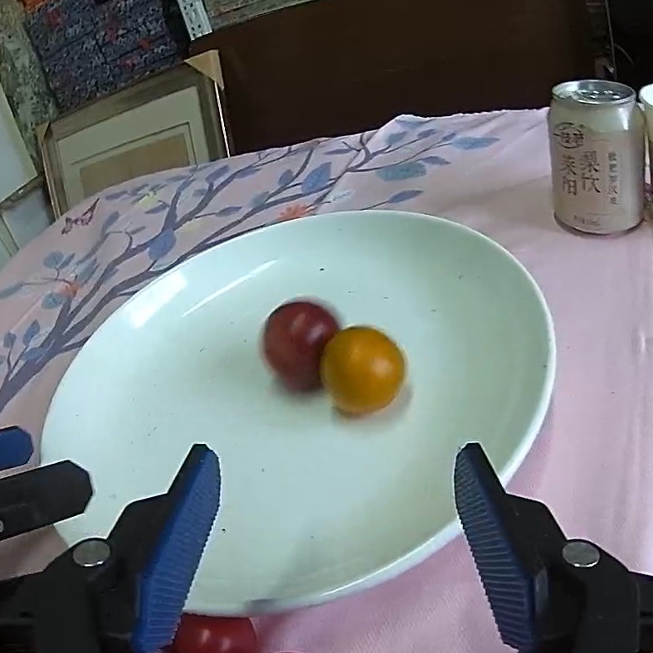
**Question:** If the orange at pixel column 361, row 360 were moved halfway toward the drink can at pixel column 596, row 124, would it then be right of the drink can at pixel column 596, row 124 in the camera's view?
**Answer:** no

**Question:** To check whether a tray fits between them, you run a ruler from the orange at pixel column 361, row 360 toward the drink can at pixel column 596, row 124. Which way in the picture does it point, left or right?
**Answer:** right

